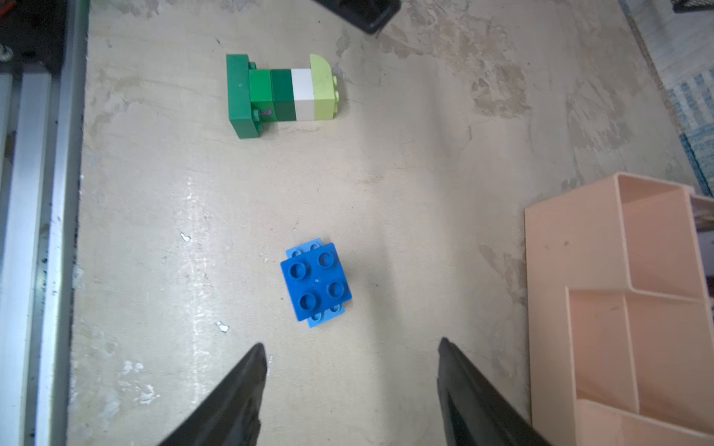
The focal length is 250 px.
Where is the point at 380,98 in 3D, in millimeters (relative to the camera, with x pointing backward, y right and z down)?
(-284, 31, -130)

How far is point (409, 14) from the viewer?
31.7cm

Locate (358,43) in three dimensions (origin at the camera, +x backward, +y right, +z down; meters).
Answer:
(-0.295, 0.007, -0.195)

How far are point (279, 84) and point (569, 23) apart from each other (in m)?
0.436

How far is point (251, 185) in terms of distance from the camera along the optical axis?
0.240 meters

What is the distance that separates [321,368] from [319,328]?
3.0cm

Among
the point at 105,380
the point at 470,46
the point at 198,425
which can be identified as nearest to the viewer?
the point at 198,425

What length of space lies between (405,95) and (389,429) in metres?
0.313

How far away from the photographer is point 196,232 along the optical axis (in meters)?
0.224

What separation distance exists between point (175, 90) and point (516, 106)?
388mm

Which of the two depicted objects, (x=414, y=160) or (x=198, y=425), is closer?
(x=198, y=425)

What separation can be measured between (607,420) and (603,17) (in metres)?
0.509

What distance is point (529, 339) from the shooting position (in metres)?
0.247

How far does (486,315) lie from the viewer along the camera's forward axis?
0.250m

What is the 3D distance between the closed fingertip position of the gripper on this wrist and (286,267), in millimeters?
61

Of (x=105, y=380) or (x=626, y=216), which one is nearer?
(x=105, y=380)

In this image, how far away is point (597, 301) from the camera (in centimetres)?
21.8

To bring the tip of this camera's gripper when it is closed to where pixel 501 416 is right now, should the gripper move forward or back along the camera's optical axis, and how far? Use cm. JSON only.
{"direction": "back", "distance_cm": 3.2}

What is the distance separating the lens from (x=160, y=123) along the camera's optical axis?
0.239 metres

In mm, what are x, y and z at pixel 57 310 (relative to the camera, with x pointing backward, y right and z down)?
(-197, -232, 66)

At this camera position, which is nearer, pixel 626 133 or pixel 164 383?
pixel 164 383

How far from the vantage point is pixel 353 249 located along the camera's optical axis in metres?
0.242

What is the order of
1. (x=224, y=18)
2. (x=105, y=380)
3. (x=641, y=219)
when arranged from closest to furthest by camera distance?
(x=105, y=380) → (x=641, y=219) → (x=224, y=18)

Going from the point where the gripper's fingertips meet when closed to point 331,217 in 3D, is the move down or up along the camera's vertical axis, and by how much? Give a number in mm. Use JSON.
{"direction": "up", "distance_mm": 54}

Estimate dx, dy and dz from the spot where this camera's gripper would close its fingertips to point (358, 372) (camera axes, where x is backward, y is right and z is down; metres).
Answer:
(-0.125, 0.004, 0.074)

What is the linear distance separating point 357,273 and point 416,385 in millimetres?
106

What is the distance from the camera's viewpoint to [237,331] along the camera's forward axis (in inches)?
8.36
